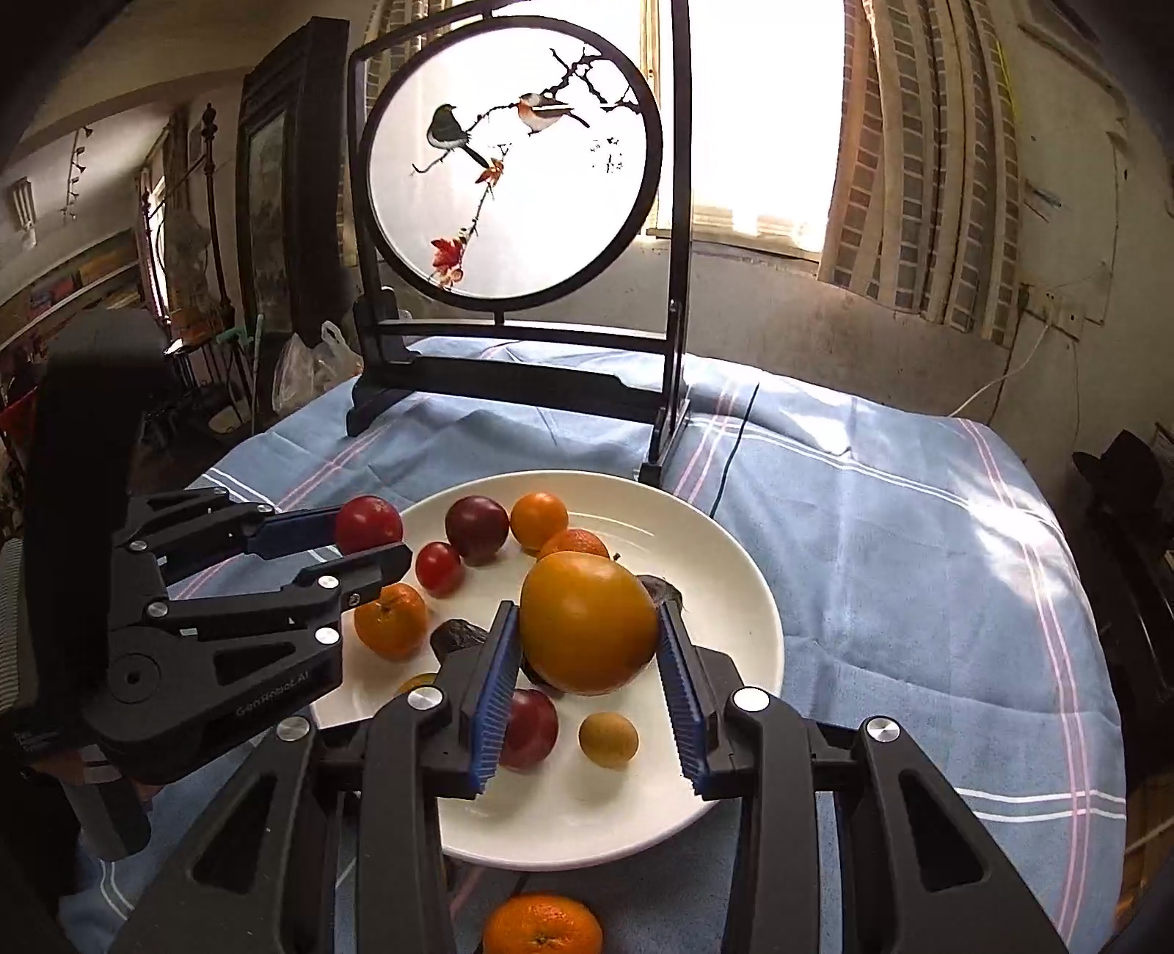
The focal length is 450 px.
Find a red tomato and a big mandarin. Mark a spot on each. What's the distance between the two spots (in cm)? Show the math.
Red tomato: pixel (368, 521), depth ≈ 16.7 cm
Big mandarin: pixel (588, 627), depth ≈ 10.6 cm
Offset in the image plane ≈ 9.2 cm
Depth offset = 16.7 − 10.6 = 6.1 cm
Straight-line distance = √(offset in the image plane² + depth offset²) = √(9.2² + 6.1²) = 11.0 cm
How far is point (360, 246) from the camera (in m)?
0.390
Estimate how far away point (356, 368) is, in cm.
111.9
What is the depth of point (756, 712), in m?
0.072
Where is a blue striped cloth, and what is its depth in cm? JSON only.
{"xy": [915, 561], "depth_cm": 28.6}
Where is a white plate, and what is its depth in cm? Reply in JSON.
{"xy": [569, 813], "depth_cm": 16.5}
